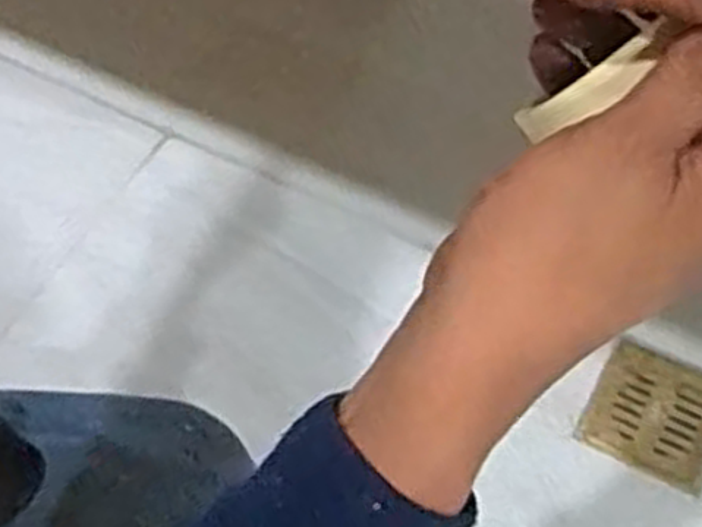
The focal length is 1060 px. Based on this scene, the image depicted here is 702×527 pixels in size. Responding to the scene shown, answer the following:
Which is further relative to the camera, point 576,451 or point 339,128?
point 339,128

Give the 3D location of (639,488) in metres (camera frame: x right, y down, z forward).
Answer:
(0.222, 0.173, 0.810)

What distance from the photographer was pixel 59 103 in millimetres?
1045

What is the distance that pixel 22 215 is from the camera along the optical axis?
97.5cm

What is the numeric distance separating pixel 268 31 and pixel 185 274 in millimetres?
326

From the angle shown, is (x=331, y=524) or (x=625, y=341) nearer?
(x=331, y=524)

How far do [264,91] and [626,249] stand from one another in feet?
2.831

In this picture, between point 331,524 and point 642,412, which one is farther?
point 642,412

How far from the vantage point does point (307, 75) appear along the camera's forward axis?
1.089 meters

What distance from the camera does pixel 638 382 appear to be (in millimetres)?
866

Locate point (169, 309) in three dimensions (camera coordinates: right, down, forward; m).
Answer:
(-0.156, 0.040, 0.909)

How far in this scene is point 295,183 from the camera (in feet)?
3.213

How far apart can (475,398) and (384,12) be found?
32.78 inches

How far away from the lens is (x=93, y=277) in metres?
0.938

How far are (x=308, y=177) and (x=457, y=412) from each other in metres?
0.707

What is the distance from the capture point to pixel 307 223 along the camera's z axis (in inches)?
37.18

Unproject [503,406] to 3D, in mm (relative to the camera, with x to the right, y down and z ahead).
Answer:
(43, 40, 296)

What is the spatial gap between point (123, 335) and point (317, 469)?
1.937 feet

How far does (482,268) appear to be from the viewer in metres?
0.288

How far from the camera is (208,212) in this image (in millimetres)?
971

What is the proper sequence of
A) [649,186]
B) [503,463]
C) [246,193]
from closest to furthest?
1. [649,186]
2. [503,463]
3. [246,193]

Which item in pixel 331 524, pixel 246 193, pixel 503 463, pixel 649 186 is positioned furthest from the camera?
pixel 246 193
